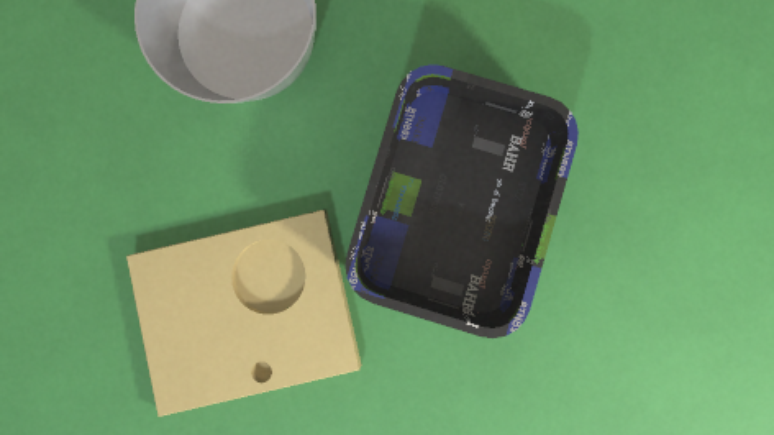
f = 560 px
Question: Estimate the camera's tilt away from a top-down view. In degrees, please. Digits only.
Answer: 4

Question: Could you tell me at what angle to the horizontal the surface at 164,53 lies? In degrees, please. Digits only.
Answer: 77

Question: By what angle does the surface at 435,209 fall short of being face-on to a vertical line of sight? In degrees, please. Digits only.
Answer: 0

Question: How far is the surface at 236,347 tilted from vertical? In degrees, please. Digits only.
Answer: 90

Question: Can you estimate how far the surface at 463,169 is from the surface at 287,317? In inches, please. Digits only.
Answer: 5

